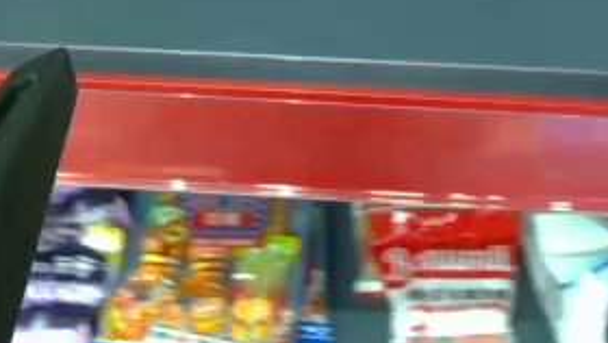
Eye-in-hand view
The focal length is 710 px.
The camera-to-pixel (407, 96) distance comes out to 197 mm.
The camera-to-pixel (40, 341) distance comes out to 510 mm.
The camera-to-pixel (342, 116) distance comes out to 201 mm.
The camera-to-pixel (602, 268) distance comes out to 495 mm.
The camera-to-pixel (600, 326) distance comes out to 495 mm.
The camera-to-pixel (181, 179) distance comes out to 217 mm.
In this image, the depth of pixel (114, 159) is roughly 214 mm.
